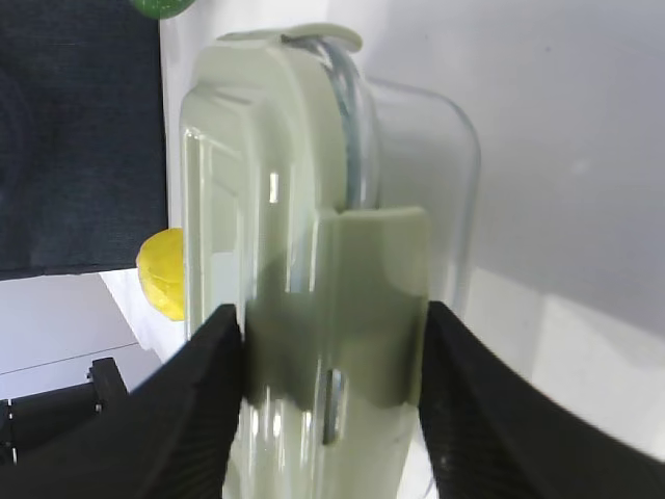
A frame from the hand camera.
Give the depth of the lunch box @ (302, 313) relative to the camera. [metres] 0.096 metres.
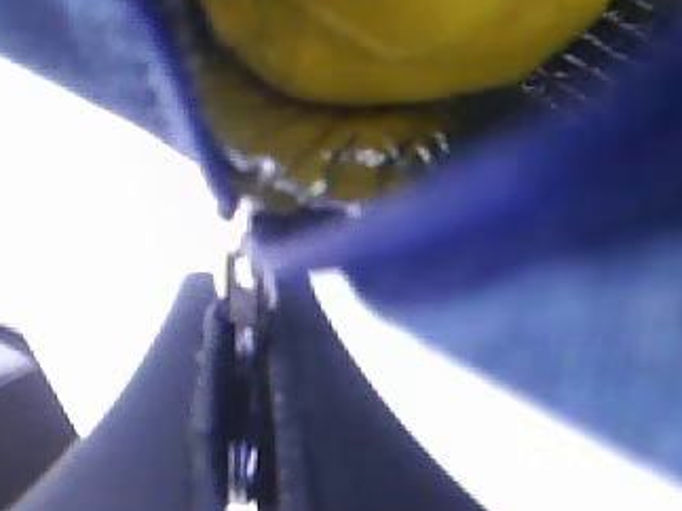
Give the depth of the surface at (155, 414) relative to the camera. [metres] 0.088 metres.
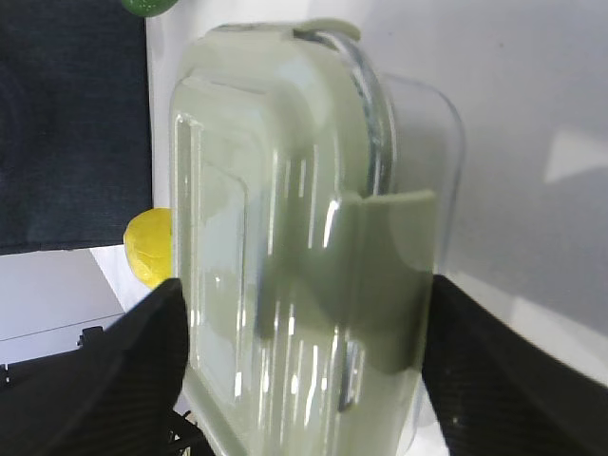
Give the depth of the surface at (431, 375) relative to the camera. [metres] 0.110 metres.
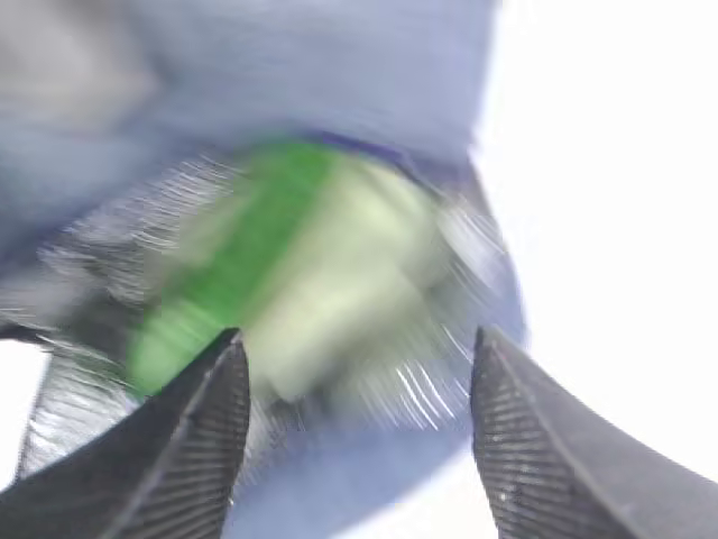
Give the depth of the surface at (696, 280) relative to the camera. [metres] 0.283 metres.
